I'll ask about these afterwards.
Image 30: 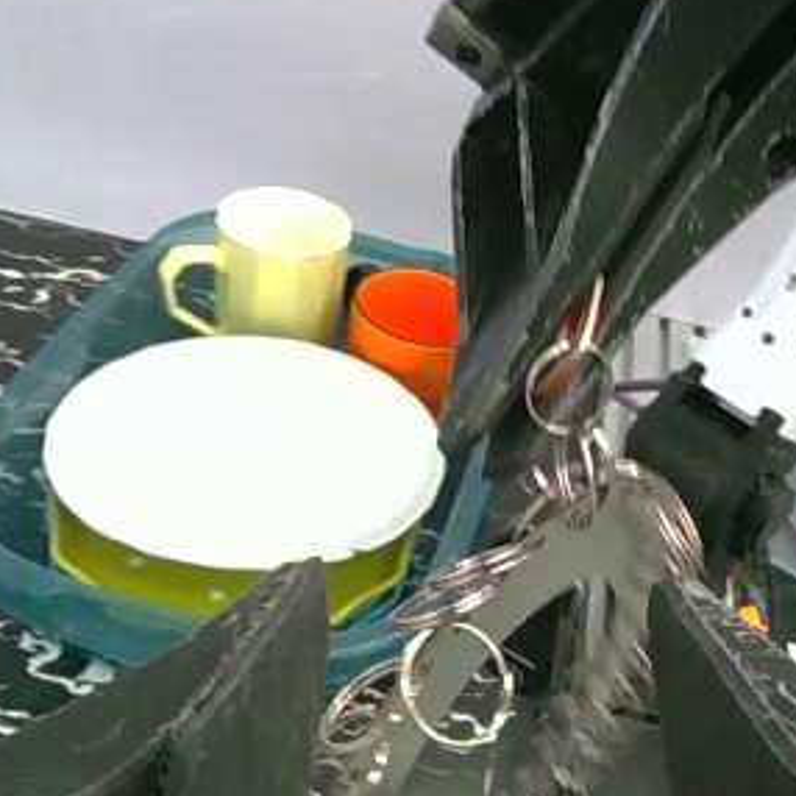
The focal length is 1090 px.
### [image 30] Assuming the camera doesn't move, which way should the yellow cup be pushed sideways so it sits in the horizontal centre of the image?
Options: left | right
right

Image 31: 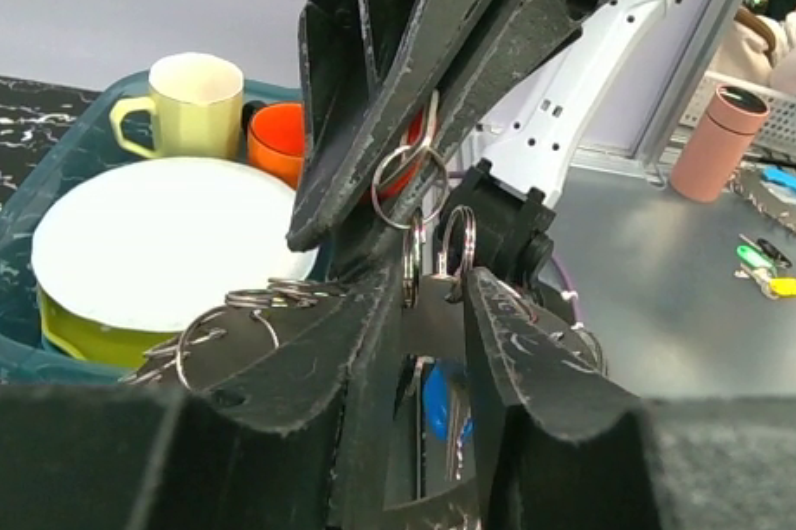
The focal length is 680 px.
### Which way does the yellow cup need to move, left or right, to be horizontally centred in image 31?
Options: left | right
right

